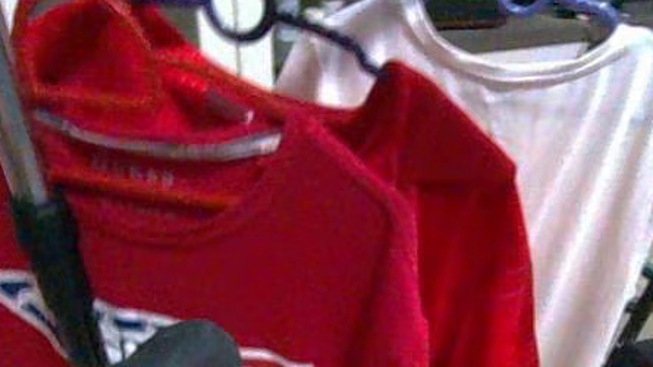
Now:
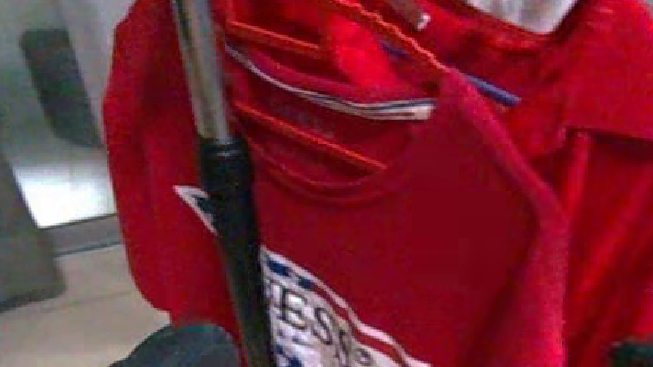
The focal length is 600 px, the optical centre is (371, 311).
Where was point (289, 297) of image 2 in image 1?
hidden
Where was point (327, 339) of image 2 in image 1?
out of view
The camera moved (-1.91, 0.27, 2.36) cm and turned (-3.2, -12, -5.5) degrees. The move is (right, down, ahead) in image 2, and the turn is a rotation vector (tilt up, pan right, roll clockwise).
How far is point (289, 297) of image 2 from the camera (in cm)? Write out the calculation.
Match in image 1: hidden, so can't triangulate
Estimated depth ~ 41.9 cm
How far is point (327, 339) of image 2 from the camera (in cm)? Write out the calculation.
Match in image 1: out of view, so can't triangulate
Estimated depth ~ 43.3 cm
